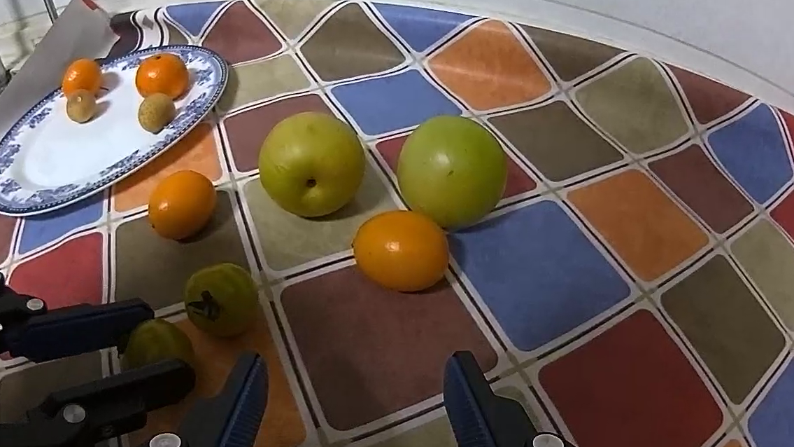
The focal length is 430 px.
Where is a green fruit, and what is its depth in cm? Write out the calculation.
Pixel: (452, 169)
Edge pixels: (406, 142), (499, 198)
Apparent span = √((499 − 406)² + (198 − 142)²) = 109 px
Actual span ≈ 4.7 cm
Distance from the camera = focal length × actual span ÷ apparent span = 430 × 4.7 ÷ 109 = 18.5 cm
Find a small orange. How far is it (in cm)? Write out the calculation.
Pixel: (401, 251)
Edge pixels: (353, 251), (448, 251)
Apparent span = 448 − 353 = 95 px
Actual span ≈ 3.7 cm
Distance from the camera = focal length × actual span ÷ apparent span = 430 × 3.7 ÷ 95 = 16.7 cm
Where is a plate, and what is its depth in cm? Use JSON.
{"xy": [47, 162], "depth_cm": 26.5}
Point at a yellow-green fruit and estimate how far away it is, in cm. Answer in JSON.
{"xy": [157, 339], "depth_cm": 14.5}
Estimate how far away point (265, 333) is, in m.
0.17
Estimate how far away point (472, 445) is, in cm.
8.8
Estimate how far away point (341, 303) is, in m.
0.18
